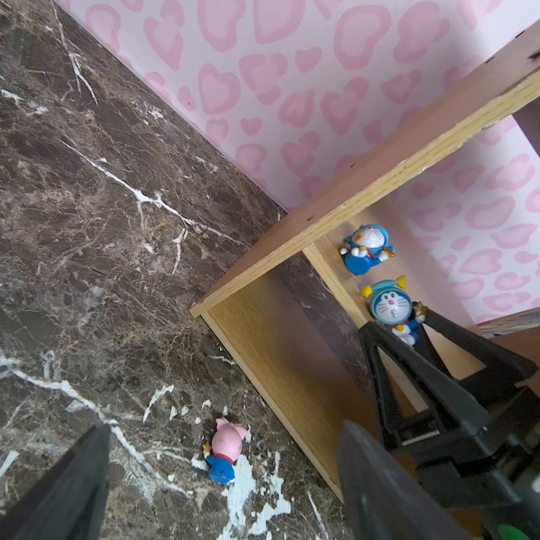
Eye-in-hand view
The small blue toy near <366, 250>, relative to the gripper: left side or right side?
Right.
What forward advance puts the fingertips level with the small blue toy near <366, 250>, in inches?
6.6 inches.
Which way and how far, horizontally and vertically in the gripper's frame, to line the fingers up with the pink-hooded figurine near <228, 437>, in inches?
Right by 0.1 inches, down by 7.1 inches.
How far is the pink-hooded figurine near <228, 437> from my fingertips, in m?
0.222 meters.
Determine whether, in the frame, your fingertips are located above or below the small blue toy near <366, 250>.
Below.
